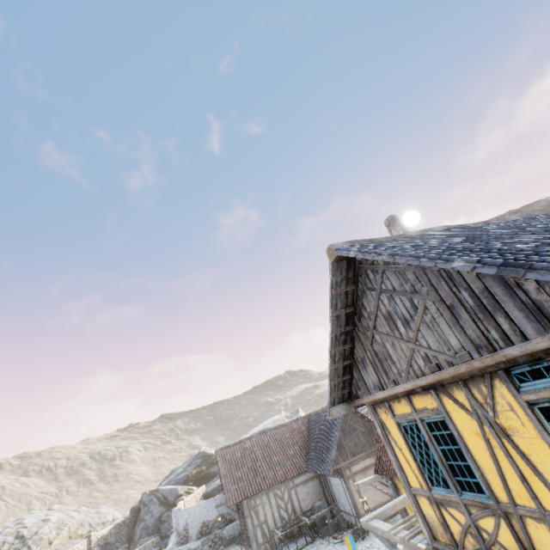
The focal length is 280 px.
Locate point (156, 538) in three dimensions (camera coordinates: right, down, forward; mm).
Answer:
(-6758, 15063, 15727)

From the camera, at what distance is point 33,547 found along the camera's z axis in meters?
26.3

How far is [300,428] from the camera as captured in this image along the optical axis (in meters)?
21.9

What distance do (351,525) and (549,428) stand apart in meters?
16.9

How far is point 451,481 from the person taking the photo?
5.04m

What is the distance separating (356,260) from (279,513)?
1881cm

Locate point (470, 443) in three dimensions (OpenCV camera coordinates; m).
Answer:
(3.26, 2.82, 4.59)

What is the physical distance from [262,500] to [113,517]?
93.4 feet

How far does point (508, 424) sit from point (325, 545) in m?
16.2

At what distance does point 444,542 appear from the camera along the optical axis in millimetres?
5500

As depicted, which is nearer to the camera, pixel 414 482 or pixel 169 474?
pixel 414 482

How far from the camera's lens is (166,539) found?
25.2 metres

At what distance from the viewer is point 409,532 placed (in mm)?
6734

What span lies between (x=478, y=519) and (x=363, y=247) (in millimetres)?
5052

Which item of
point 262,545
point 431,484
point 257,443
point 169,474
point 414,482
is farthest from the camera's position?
point 169,474

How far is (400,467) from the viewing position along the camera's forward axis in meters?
6.33

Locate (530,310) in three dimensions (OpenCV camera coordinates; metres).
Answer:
(3.02, 0.42, 3.25)

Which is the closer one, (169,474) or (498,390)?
(498,390)

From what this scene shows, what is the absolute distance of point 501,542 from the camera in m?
4.38

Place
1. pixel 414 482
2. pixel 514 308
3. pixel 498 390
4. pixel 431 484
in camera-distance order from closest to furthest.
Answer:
pixel 514 308
pixel 498 390
pixel 431 484
pixel 414 482

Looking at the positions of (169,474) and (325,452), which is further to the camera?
(169,474)

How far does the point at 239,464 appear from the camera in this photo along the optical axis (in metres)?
19.3

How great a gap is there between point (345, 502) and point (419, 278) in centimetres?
1722
